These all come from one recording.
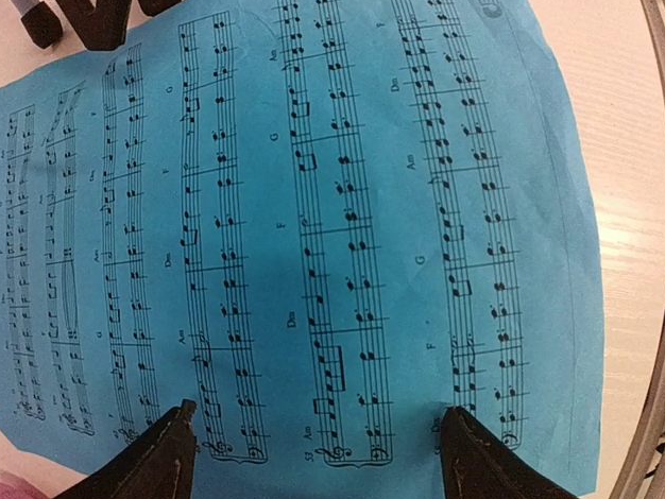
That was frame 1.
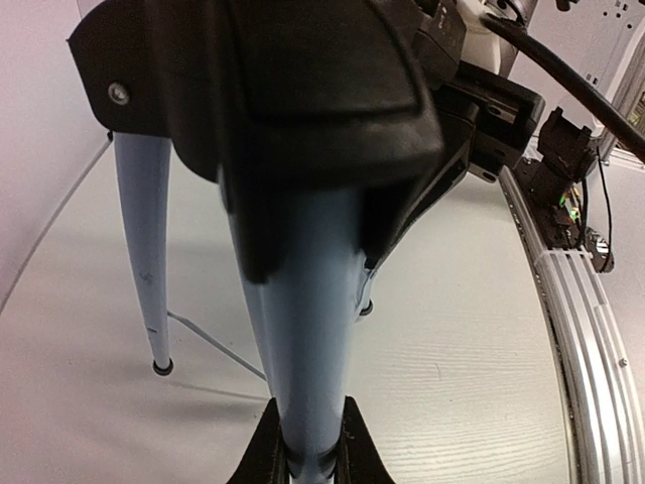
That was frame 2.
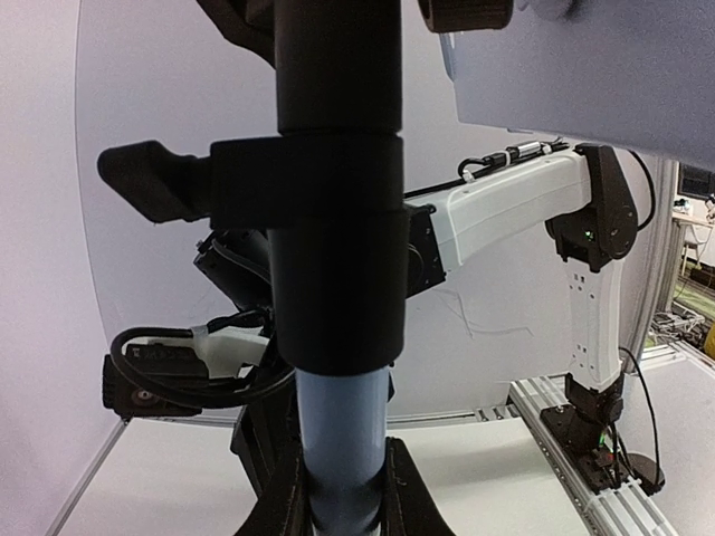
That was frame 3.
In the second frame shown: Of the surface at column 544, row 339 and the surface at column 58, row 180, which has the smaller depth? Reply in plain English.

Of the surface at column 544, row 339 and the surface at column 58, row 180, the shallower in depth is the surface at column 544, row 339.

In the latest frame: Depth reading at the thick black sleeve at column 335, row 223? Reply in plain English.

The range from the camera to the thick black sleeve at column 335, row 223 is 59 mm.

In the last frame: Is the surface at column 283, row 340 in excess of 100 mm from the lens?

No

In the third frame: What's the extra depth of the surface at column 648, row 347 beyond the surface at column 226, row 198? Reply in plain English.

Measured from the camera, the surface at column 648, row 347 sits behind the surface at column 226, row 198 by 668 mm.

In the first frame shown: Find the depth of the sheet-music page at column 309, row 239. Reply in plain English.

The sheet-music page at column 309, row 239 has a depth from the camera of 109 mm.

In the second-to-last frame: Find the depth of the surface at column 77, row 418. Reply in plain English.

The surface at column 77, row 418 has a depth from the camera of 260 mm.

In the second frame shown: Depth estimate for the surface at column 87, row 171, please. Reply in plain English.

The surface at column 87, row 171 is at a depth of 525 mm.

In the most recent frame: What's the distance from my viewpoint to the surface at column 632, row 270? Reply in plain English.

The estimated depth of the surface at column 632, row 270 from the camera is 603 mm.

